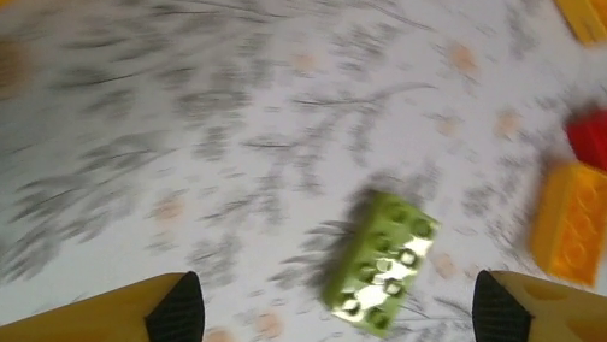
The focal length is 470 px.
Dragging a cursor across the photo from the right edge to the left edge, which would it pass first, the green lego near 382,259 or the orange lego near 575,220? the orange lego
Suppose the orange lego near 575,220 gets nudged to the left in the picture; would it end up more centred? yes
